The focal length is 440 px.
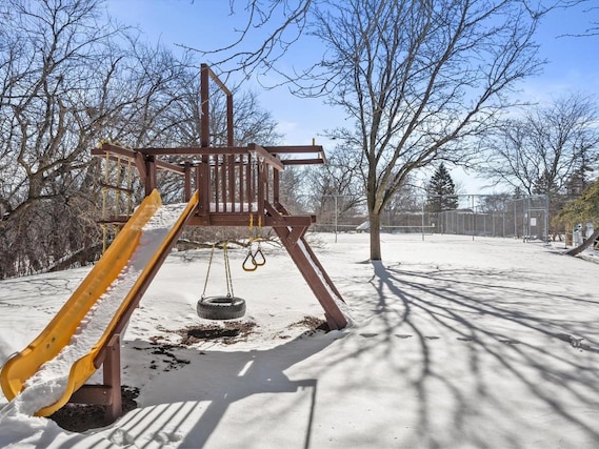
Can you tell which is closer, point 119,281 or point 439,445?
point 439,445

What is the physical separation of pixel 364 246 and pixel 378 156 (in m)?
5.38

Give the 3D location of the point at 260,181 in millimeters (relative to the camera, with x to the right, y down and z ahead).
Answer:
(-415, -459, 4697)

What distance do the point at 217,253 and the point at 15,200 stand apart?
15.7 ft

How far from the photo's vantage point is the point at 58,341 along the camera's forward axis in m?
2.81

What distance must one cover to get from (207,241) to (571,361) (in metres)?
11.2

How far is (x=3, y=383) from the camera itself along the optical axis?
2413 mm

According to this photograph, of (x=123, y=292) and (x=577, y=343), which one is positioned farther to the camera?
(x=577, y=343)

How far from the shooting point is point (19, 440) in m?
2.12

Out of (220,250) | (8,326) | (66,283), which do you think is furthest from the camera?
(220,250)

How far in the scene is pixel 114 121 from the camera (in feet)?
32.0

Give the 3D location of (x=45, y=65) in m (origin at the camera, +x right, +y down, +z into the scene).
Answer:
(-5.28, -3.31, 9.07)

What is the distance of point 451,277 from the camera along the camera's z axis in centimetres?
895

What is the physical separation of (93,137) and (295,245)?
674cm

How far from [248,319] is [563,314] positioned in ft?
12.7

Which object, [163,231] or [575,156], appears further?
[575,156]

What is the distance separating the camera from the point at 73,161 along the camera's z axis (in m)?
9.55

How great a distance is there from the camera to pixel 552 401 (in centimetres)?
294

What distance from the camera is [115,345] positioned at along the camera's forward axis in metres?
2.71

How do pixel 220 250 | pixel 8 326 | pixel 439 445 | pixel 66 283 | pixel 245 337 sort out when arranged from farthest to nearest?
pixel 220 250, pixel 66 283, pixel 245 337, pixel 8 326, pixel 439 445

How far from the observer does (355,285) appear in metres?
7.95

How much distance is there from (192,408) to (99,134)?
8.49 metres

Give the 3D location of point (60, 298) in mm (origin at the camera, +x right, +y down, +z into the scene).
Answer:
(-3022, 932, 5512)
